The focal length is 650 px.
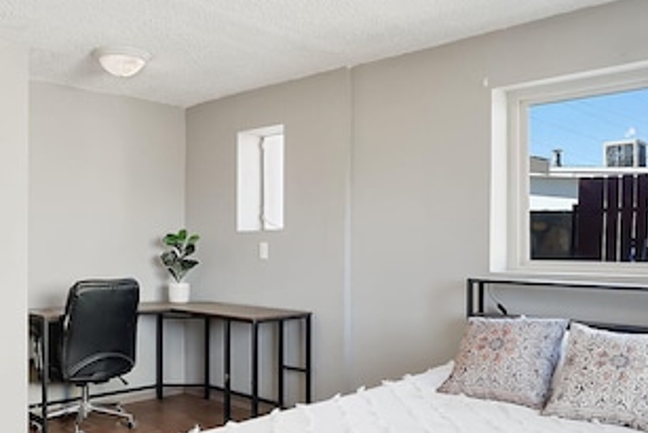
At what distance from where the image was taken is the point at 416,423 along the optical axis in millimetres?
2274

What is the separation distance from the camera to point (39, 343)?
13.4ft

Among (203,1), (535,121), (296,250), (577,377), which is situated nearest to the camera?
(577,377)

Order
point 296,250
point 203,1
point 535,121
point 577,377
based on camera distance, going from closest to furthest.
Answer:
point 577,377 < point 203,1 < point 535,121 < point 296,250

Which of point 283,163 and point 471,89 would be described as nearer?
point 471,89

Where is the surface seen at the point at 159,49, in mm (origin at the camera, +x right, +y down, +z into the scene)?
(-967, -964, 3780)

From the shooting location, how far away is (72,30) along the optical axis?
342cm

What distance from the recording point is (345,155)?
13.7 ft

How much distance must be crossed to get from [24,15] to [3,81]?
0.57 metres

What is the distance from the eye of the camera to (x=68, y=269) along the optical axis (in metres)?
4.61

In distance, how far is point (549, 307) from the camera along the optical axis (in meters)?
3.27

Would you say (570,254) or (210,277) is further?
(210,277)

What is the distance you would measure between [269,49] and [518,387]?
2.34 metres

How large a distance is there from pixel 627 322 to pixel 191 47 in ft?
8.87

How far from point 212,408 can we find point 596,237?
9.58 feet

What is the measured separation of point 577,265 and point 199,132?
3.11 m

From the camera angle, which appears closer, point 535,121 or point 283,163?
point 535,121

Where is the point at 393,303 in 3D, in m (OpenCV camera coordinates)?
(0.41, 0.53, 3.90)

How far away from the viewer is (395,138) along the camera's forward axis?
3.93 m

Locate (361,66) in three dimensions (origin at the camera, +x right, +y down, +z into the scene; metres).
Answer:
(0.23, -0.93, 4.14)

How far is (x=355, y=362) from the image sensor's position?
408 centimetres

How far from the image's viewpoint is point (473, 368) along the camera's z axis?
109 inches

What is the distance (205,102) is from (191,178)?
0.63m
